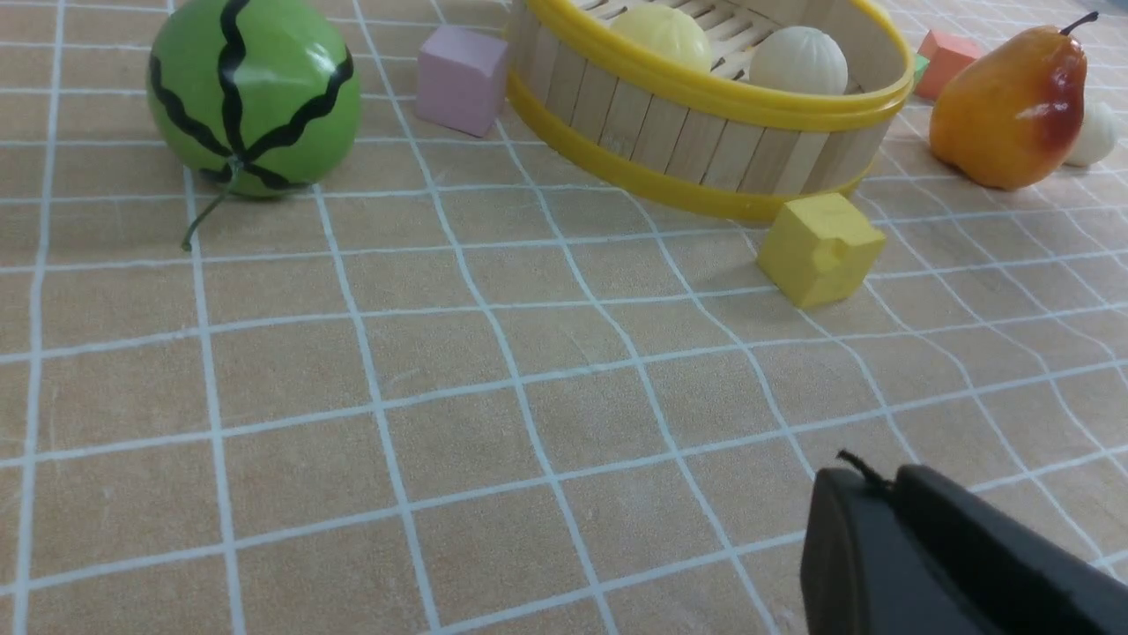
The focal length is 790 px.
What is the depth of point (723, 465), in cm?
27.1
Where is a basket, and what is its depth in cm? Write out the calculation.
Position in the image: (723, 146)
Edge pixels: (515, 110), (898, 110)
Span in pixels = 898 - 515 = 383 px
Actual span: about 18.4 cm
Depth = focal length * actual span / span in pixels = 790 * 18.4 / 383 = 38.0 cm
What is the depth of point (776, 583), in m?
0.243
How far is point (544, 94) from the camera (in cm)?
38.3
